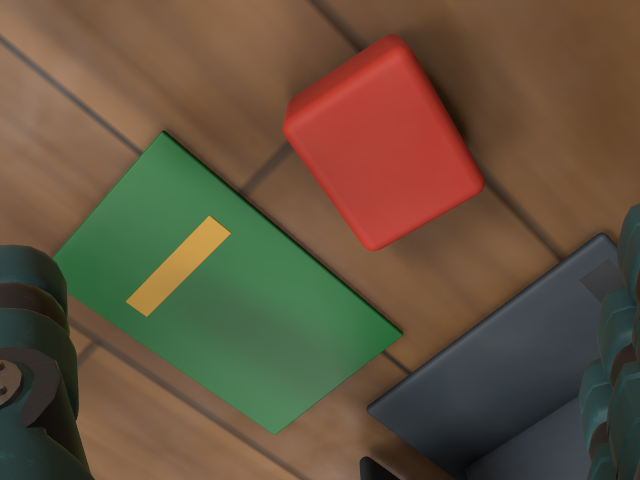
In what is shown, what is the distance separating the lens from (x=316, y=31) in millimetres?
208

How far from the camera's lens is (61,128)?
0.225 metres

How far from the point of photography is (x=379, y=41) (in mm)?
201

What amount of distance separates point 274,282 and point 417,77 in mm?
113

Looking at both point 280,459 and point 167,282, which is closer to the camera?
point 167,282

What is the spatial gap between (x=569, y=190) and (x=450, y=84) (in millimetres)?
69

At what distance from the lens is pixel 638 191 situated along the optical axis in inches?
9.31

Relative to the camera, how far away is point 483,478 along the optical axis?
28.9 cm

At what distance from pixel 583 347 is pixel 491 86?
0.132 m

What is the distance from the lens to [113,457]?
1.012 ft

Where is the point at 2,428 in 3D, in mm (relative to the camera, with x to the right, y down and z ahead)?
(-56, 33, 101)

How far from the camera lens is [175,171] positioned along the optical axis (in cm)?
23.0

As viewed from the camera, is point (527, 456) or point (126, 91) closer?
point (126, 91)

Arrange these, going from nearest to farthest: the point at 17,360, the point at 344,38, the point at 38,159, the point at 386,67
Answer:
the point at 17,360
the point at 386,67
the point at 344,38
the point at 38,159

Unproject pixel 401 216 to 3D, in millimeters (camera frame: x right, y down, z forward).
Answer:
(29, -8, 204)

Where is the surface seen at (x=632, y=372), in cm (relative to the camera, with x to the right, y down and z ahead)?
(7.7, 3.3, 14.1)

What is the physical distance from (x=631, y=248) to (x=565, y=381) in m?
0.145

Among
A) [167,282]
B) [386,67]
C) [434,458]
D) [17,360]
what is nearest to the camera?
[17,360]

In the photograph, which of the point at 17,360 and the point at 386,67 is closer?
the point at 17,360

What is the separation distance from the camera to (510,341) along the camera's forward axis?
266 millimetres

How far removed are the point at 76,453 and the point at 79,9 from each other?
0.517 feet

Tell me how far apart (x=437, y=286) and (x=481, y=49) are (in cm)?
10.3

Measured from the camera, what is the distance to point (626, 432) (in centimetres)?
13.2
